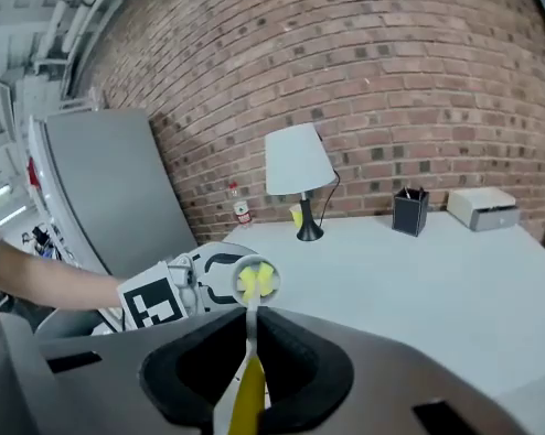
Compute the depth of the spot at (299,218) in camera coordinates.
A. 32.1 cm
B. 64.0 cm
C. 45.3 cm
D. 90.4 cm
B.
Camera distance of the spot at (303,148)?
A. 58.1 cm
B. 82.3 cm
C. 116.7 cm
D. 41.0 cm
D.
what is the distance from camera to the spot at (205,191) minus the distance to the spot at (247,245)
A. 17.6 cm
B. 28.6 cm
A.
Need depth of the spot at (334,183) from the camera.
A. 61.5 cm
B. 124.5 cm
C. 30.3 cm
A.
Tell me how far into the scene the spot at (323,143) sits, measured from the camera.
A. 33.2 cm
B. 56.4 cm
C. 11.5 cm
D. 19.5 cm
B.
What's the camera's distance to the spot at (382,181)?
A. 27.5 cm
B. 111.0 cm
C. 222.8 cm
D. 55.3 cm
D.
